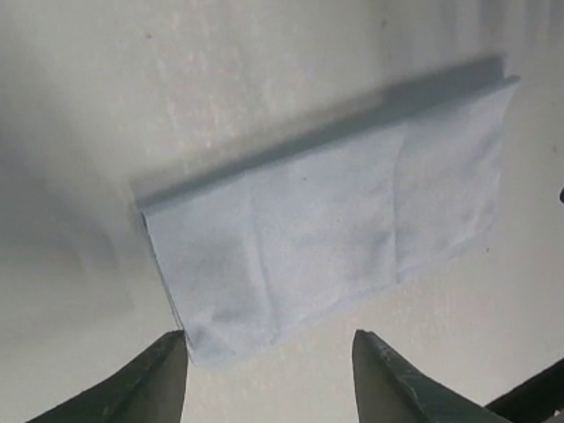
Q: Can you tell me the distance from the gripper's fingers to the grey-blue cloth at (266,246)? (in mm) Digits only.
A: 36
